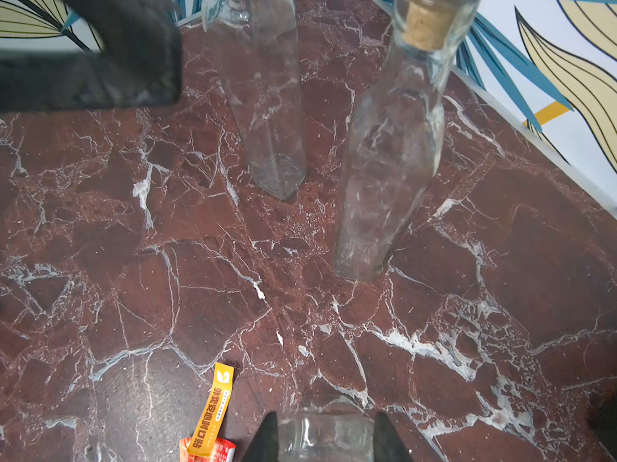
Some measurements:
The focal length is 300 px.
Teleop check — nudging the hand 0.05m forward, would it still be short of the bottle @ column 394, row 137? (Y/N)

Y

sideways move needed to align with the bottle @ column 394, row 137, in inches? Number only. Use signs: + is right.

1.3

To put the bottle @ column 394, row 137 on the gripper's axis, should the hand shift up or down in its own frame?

up

